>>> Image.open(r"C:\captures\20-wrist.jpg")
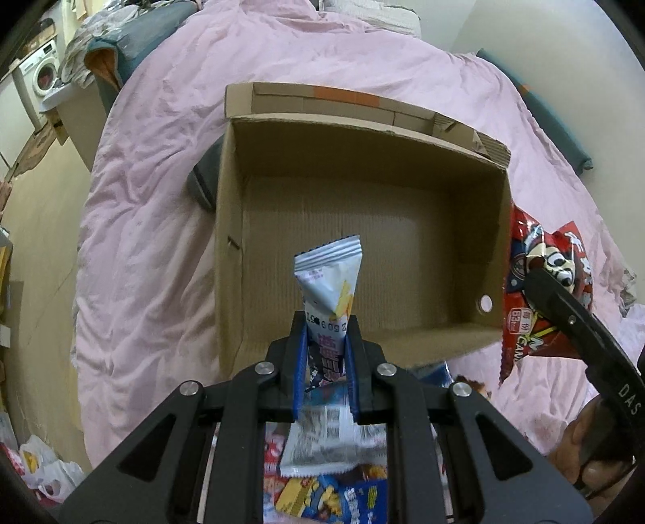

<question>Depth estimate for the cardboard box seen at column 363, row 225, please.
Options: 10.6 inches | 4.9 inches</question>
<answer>10.6 inches</answer>
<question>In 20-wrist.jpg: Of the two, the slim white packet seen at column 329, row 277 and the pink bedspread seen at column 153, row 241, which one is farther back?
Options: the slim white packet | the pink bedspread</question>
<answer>the pink bedspread</answer>
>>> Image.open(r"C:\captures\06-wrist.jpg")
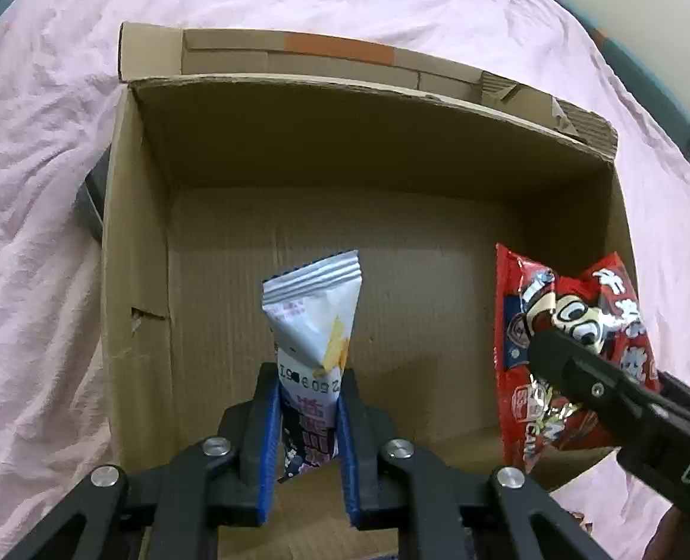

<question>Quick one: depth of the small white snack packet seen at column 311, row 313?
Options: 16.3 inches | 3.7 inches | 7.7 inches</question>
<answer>3.7 inches</answer>
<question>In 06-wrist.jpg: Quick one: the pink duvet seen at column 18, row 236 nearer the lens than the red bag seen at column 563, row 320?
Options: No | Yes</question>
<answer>No</answer>
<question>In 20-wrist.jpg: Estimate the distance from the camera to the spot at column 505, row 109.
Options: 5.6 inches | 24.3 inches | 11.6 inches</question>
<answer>24.3 inches</answer>
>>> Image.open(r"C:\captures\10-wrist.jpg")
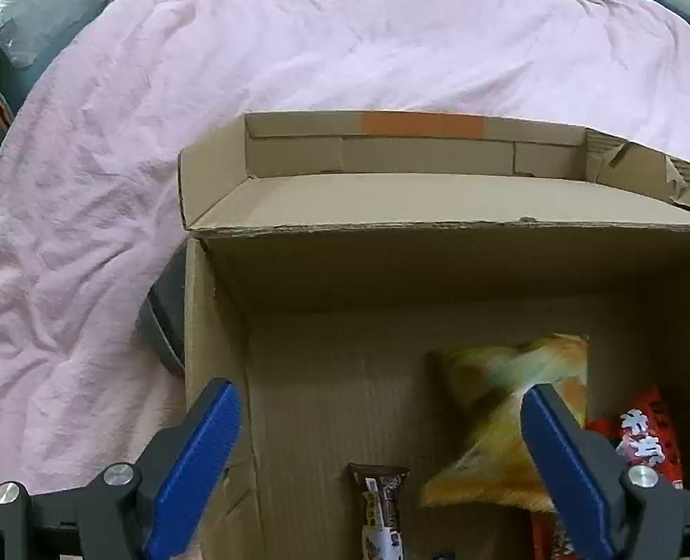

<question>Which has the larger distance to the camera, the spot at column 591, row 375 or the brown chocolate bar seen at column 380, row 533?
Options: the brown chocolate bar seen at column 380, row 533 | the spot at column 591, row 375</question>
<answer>the spot at column 591, row 375</answer>
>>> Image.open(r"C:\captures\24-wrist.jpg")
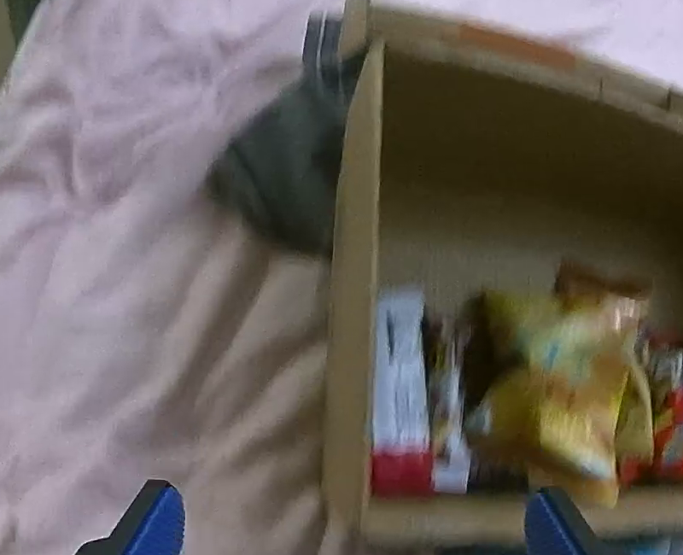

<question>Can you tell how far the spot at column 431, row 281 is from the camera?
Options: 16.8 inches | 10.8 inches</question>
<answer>10.8 inches</answer>
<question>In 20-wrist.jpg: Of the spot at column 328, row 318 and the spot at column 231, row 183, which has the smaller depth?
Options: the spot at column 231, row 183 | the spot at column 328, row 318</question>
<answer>the spot at column 328, row 318</answer>
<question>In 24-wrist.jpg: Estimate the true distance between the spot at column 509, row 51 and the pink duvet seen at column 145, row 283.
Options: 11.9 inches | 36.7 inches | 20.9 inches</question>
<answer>11.9 inches</answer>
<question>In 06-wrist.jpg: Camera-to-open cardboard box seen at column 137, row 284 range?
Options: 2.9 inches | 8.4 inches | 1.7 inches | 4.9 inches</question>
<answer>4.9 inches</answer>
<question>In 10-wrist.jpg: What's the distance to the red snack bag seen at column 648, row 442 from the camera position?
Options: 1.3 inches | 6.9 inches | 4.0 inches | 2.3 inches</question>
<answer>6.9 inches</answer>
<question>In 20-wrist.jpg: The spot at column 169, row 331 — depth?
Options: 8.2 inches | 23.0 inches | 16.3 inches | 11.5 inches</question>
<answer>8.2 inches</answer>
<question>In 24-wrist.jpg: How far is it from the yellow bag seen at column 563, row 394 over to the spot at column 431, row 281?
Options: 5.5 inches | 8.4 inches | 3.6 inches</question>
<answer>3.6 inches</answer>
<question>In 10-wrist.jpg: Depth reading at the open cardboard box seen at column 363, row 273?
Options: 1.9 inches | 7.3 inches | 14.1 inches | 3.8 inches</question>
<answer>7.3 inches</answer>
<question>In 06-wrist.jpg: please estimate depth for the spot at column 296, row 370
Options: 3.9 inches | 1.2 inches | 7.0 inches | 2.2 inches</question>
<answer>3.9 inches</answer>
